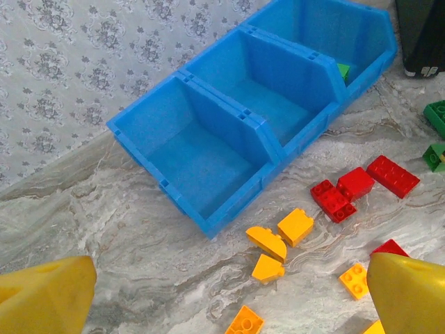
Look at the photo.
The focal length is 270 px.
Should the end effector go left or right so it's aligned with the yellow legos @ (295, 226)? right
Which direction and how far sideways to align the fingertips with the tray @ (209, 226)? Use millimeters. 26 to the left
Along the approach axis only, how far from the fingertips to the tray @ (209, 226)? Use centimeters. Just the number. 22.8
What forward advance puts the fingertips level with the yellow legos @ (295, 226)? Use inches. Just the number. 9.2
